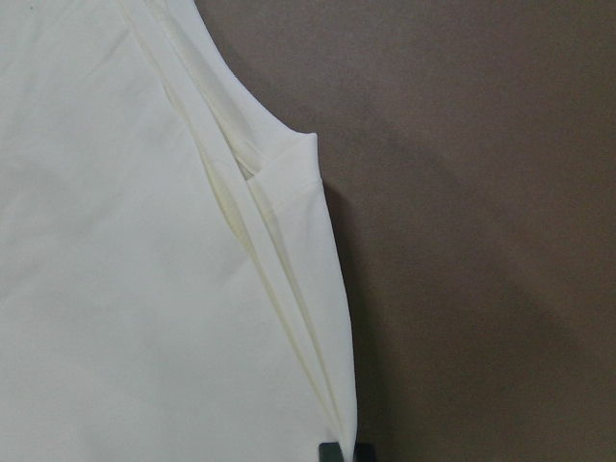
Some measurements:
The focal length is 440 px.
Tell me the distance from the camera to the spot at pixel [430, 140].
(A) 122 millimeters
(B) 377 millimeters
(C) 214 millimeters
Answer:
(C)
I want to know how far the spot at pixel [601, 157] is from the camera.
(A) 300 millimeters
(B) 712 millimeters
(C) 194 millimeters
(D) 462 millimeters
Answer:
(C)
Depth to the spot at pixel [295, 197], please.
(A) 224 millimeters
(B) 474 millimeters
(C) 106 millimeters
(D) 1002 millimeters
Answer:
(A)
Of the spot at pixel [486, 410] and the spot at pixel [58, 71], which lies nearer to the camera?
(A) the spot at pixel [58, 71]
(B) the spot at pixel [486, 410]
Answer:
(B)
